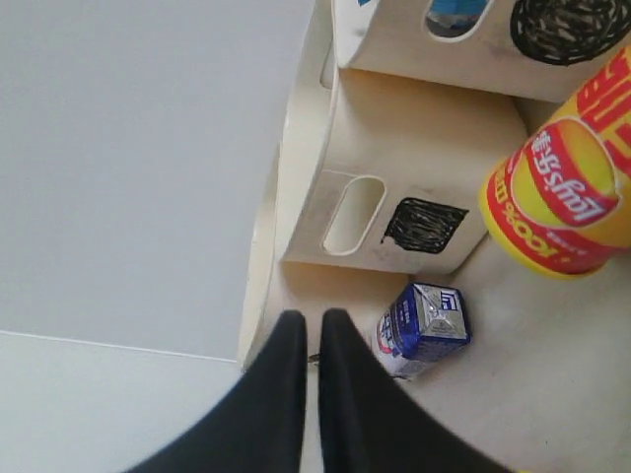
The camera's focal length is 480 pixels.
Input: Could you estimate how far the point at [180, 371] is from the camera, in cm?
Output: about 98.9 cm
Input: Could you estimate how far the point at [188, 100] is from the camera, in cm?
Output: about 55.6 cm
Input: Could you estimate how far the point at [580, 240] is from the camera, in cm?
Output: about 19.8 cm
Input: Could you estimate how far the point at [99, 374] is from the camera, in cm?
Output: about 92.1 cm
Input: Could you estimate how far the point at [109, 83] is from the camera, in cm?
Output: about 53.4 cm
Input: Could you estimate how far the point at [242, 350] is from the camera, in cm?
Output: about 54.9 cm
